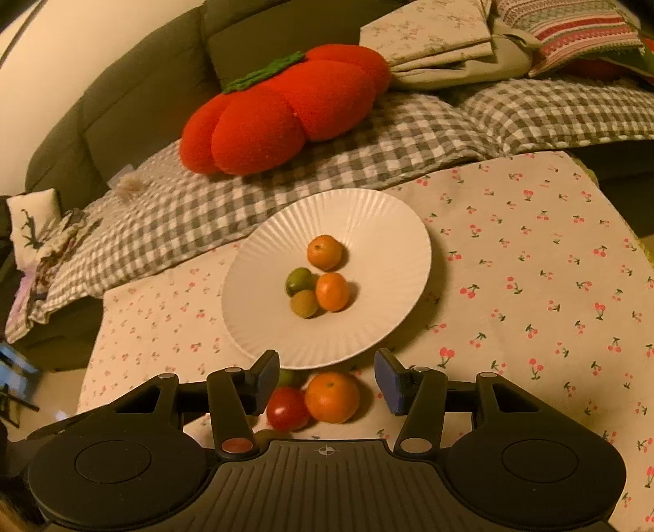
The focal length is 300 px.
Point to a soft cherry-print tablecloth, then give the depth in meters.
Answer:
(531, 287), 0.227 meters

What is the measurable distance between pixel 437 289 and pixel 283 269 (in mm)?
163

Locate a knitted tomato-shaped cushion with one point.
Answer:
(282, 111)

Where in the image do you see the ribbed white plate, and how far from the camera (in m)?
[368, 213], 0.313 m

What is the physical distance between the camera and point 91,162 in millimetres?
820

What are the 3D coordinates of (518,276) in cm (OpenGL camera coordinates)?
(17.4, 0.7, -23.9)

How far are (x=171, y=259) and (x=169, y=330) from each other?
0.414 ft

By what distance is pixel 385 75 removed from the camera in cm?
36.5

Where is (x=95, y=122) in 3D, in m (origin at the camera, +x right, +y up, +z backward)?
(-0.838, 0.576, -0.741)

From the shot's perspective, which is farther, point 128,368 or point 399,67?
point 399,67

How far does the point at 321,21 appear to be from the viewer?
0.573 metres

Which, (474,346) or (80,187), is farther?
(80,187)

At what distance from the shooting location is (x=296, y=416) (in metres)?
0.221

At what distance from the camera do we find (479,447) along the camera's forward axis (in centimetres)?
5.2

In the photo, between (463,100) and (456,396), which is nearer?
(456,396)

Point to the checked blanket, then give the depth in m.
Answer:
[409, 135], 0.362 m

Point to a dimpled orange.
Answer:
(332, 397)

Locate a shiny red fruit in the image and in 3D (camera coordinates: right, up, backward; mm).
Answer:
(287,407), at (-32, -97, -223)

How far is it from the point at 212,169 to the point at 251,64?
0.514m

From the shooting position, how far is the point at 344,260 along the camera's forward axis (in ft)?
1.054

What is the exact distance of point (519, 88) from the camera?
33.9cm

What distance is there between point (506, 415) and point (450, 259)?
0.238m

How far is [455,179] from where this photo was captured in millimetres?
319
